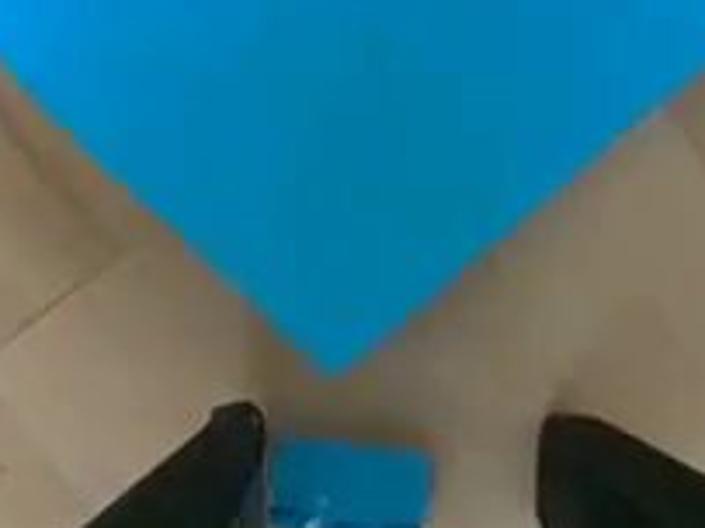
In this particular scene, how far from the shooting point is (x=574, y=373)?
0.088 meters

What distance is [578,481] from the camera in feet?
0.292

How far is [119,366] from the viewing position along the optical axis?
8.7 cm

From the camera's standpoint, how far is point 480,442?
90mm

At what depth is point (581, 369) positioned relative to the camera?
8.8cm

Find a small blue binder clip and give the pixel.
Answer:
(349, 491)

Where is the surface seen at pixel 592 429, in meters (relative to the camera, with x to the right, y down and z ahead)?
(0.019, 0.013, 0.091)

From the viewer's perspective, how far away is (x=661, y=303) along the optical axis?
86 millimetres

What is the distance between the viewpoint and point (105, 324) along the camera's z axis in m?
0.086

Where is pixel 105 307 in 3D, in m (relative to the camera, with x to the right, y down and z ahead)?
(-0.019, 0.003, 0.086)

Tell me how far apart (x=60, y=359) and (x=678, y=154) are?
1.94 inches

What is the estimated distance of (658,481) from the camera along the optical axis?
8.6 cm
